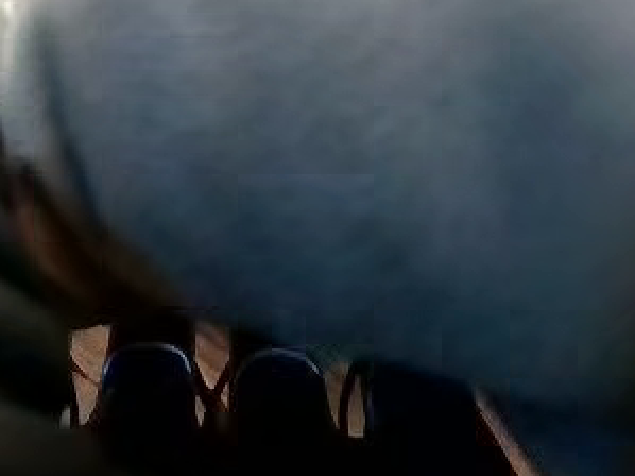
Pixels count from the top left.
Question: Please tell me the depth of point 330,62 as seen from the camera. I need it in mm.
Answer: 66 millimetres

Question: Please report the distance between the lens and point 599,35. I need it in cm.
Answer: 6.0 centimetres

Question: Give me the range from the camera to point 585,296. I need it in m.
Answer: 0.069 metres

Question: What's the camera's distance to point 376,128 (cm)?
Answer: 6.7 centimetres

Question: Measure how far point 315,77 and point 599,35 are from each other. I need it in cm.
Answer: 2.5 centimetres

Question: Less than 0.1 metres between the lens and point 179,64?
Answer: yes

